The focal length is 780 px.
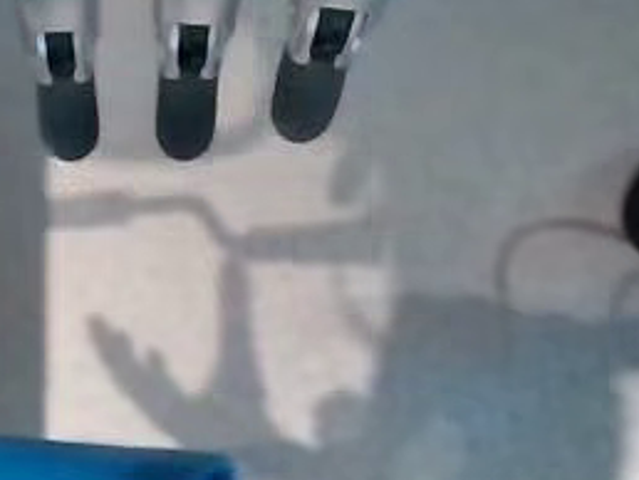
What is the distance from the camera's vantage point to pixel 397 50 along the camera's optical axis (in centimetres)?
47.4

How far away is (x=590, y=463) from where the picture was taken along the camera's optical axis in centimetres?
43.5

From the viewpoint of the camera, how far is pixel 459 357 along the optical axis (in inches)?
17.79

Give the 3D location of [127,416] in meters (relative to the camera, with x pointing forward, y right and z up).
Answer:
(0.487, -0.120, -0.114)

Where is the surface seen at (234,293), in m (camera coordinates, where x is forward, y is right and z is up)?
(0.480, -0.051, -0.032)

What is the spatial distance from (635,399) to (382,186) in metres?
0.162

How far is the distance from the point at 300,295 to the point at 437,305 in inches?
2.87

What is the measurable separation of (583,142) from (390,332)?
5.23 inches

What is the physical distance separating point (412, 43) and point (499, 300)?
0.148m

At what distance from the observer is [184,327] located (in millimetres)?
485

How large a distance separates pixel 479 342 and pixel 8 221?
1.012 feet

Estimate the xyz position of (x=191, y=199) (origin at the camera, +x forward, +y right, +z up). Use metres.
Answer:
(0.490, -0.078, 0.026)

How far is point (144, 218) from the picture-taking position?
0.496 metres

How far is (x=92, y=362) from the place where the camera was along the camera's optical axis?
0.495 metres

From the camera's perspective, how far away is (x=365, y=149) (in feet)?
1.544

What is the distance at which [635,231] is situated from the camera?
0.441 meters

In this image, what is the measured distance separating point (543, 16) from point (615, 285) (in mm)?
142

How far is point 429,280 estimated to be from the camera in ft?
1.505
